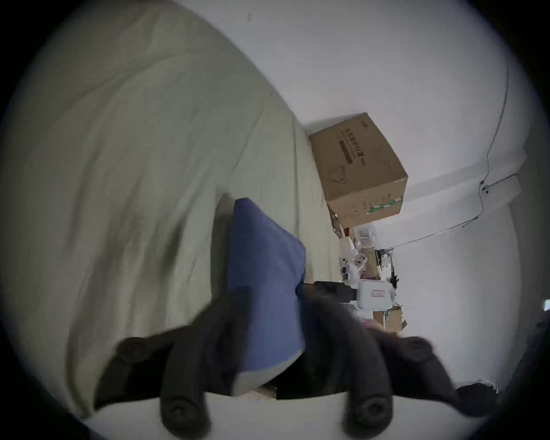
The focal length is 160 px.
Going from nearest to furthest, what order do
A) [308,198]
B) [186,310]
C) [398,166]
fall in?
[186,310] < [308,198] < [398,166]

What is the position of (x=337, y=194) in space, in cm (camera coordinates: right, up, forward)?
(34.5, 14.6, 86.3)

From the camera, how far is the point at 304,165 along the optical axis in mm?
678

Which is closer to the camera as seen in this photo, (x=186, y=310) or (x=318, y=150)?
(x=186, y=310)

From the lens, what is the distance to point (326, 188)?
0.911 meters

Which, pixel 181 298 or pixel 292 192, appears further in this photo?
pixel 292 192

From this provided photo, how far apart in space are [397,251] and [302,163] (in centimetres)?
313.5

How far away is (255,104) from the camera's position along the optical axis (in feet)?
1.376

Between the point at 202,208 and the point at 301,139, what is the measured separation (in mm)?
807

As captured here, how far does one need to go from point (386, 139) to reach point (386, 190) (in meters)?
0.718

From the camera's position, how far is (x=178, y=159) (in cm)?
16.4

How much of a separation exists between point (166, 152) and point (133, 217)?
0.087 m

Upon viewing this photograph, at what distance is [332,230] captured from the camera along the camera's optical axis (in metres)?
0.800

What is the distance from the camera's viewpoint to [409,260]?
242.3 centimetres

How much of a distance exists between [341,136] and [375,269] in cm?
139.9

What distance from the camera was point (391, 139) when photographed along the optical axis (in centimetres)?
108.5

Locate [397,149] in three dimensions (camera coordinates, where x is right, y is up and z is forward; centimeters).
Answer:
(116.8, 68.5, 117.0)

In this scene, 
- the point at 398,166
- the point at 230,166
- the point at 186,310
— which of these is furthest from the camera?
the point at 398,166

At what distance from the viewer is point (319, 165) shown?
99.0 centimetres

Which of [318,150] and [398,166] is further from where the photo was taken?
[318,150]

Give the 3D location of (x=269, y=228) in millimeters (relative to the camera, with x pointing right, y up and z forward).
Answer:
(-7, -10, 205)

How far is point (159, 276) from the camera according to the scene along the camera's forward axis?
116 mm

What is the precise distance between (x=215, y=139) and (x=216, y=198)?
0.109 metres
